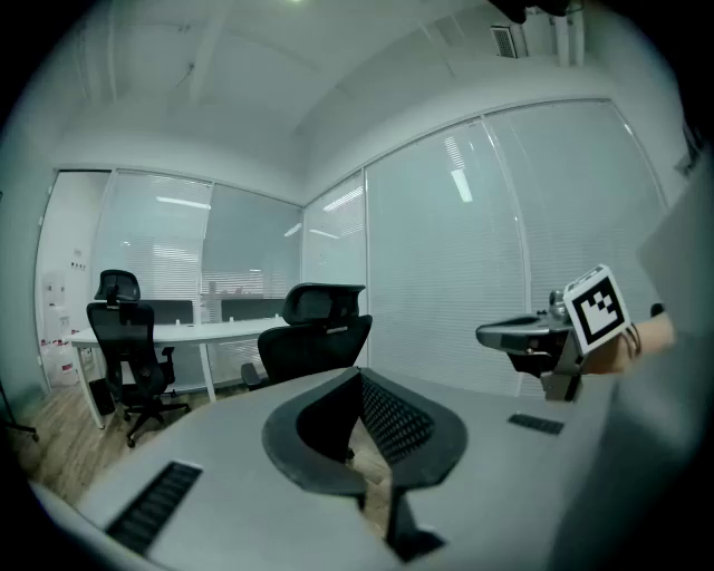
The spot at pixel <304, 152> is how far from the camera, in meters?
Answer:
I'd say 2.372 meters.
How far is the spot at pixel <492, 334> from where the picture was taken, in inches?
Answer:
I'd say 7.4 inches.
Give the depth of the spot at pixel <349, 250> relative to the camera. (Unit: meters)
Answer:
Around 1.705 meters.
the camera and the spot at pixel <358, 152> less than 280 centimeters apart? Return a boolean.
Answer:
true
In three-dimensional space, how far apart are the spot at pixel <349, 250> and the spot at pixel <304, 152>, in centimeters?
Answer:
Roughly 220.4 centimeters in a straight line.
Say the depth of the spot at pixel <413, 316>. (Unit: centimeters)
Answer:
It's 123.3 centimeters away.
